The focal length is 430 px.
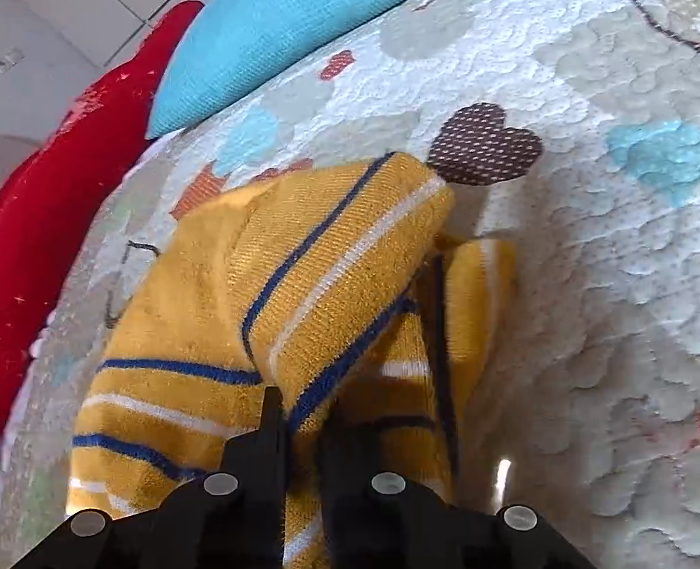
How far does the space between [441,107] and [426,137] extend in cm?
3.0

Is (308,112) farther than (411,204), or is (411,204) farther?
(308,112)

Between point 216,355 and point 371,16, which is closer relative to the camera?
point 216,355

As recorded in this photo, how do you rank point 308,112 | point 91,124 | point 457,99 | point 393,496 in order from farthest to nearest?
1. point 91,124
2. point 308,112
3. point 457,99
4. point 393,496

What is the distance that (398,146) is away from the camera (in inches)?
10.49

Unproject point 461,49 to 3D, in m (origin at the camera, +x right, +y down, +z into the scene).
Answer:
(0.087, -0.171, 0.274)

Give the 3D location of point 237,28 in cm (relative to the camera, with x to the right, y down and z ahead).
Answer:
(-12.1, -29.7, 41.9)

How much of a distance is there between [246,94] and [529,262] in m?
0.438

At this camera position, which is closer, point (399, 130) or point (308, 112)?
point (399, 130)

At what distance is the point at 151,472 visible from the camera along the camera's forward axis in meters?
0.133

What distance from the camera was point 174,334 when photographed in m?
0.172

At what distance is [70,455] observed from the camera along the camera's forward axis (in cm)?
31.0

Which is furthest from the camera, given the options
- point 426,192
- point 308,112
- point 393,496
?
point 308,112

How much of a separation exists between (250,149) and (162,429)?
32.2 cm

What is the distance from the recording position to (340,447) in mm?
93

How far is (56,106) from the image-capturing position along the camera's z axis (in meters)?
1.611

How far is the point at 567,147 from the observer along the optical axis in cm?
18.7

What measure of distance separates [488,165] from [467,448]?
14.4cm

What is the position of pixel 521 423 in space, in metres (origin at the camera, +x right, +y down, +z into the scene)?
(0.063, 0.049, 0.140)

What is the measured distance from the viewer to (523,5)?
0.832 ft

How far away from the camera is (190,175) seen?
1.482ft

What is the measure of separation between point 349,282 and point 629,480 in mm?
113

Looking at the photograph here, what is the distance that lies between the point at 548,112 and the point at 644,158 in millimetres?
67
